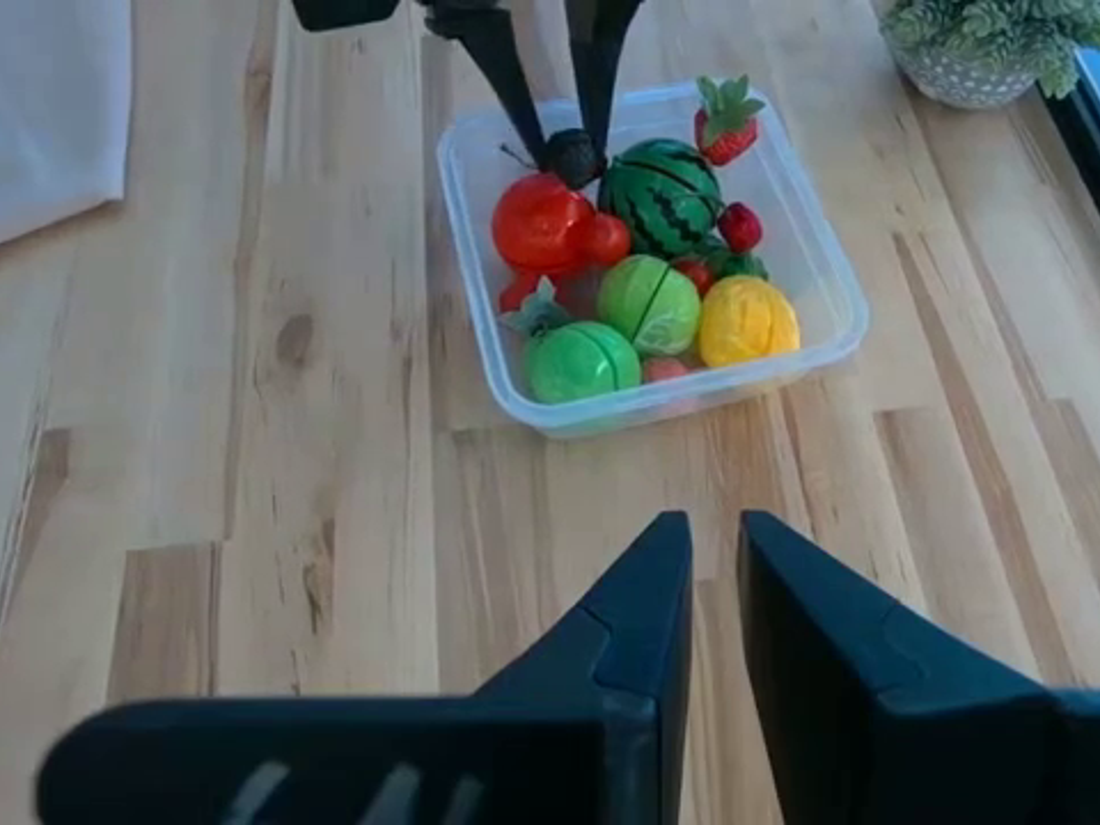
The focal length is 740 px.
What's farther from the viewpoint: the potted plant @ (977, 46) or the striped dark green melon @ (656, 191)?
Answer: potted plant
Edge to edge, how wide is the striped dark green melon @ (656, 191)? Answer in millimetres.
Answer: 53
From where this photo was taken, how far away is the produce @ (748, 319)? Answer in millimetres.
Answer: 373
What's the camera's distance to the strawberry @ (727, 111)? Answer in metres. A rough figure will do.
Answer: 0.39
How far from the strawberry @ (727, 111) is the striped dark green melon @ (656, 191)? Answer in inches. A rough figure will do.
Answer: 2
